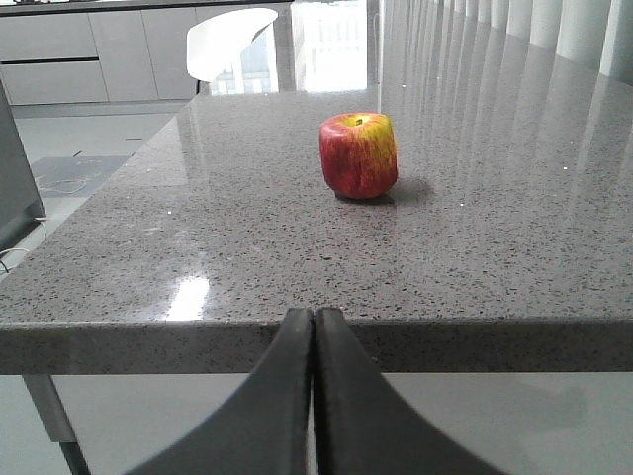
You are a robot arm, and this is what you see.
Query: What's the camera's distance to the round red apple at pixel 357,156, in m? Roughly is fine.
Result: about 0.39m
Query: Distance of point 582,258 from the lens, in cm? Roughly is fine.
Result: about 32cm
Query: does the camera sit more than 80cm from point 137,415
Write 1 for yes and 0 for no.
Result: 0
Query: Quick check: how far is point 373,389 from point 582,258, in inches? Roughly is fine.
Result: about 11in
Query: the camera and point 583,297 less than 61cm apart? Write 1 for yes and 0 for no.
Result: 1
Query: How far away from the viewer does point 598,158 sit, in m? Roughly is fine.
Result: about 0.47m
